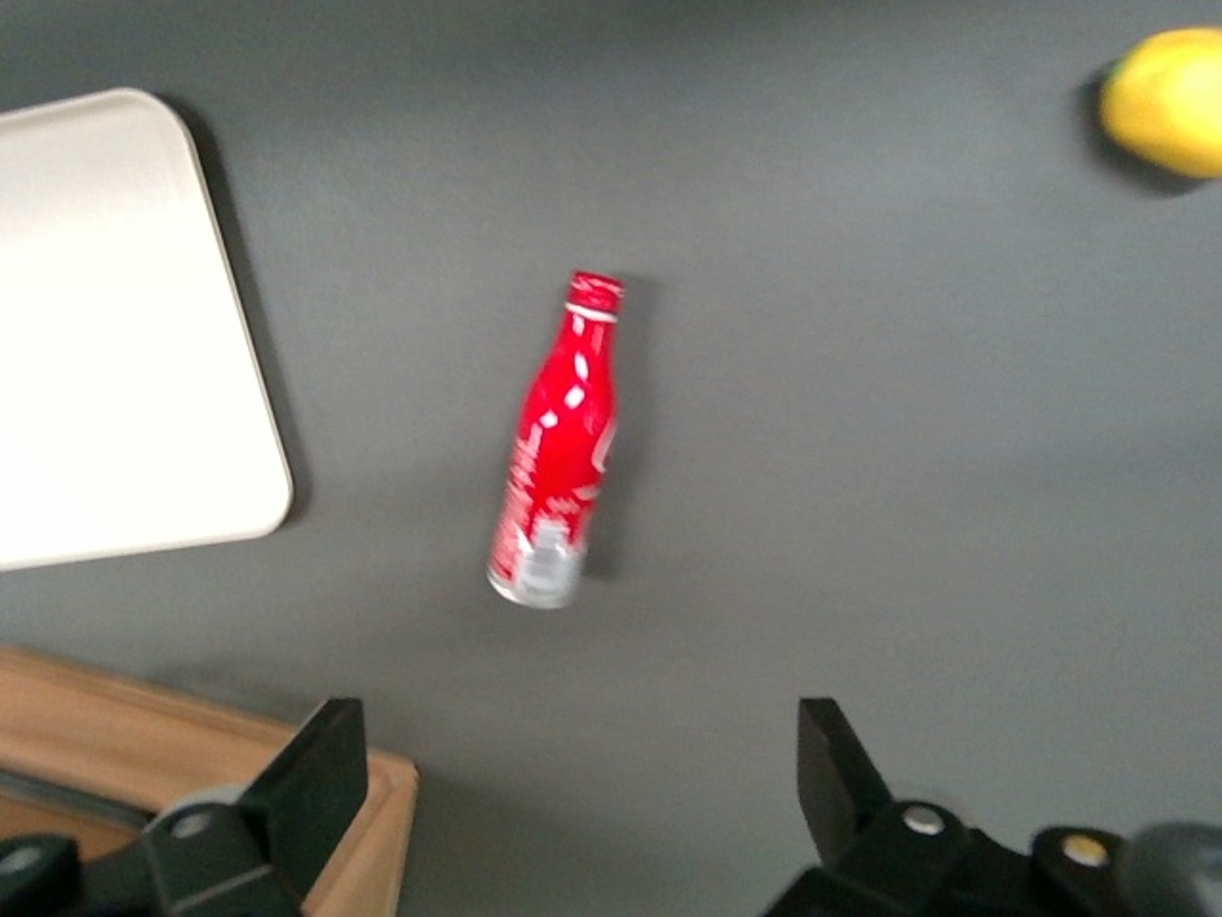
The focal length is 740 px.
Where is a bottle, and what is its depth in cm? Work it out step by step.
Position in the image: (566, 425)
Edge pixels: (524, 604), (602, 275)
Size in the image = sqrt((602 - 524)^2 + (604 - 275)^2) = 338 px
Actual size: about 18.3 cm
Depth = focal length * actual size / size in the image = 740 * 18.3 / 338 = 40.1 cm
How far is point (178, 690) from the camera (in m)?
0.509
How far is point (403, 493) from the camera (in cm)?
45.4
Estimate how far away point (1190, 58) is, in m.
0.325
